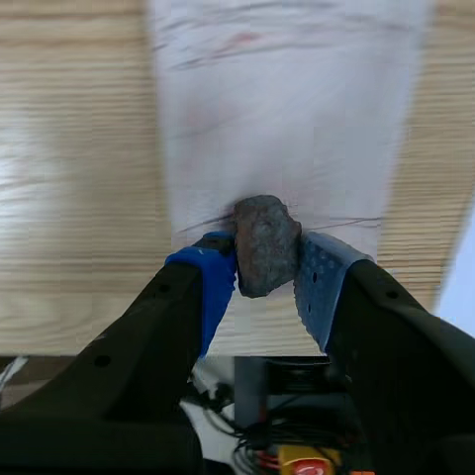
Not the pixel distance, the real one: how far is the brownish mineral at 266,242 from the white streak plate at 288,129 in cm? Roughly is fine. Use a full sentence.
A straight line from the brownish mineral at 266,242 to the white streak plate at 288,129 would be 4cm long.
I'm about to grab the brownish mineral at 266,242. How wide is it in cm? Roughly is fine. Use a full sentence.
The brownish mineral at 266,242 measures 2cm across.
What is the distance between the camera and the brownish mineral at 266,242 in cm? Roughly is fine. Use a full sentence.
The distance from the camera to the brownish mineral at 266,242 comes out to 13cm.
